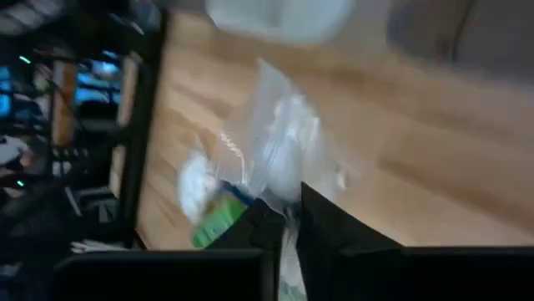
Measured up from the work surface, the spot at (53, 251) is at 5.3 inches.
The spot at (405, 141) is 0.0 inches above the work surface.
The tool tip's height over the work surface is 4.8 inches.
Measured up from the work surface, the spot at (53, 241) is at 5.3 inches.
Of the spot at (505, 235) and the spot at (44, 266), the spot at (505, 235) is lower.
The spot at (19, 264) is 6.9 inches above the work surface.
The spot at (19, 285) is 6.8 inches above the work surface.
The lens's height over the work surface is 8.2 inches.
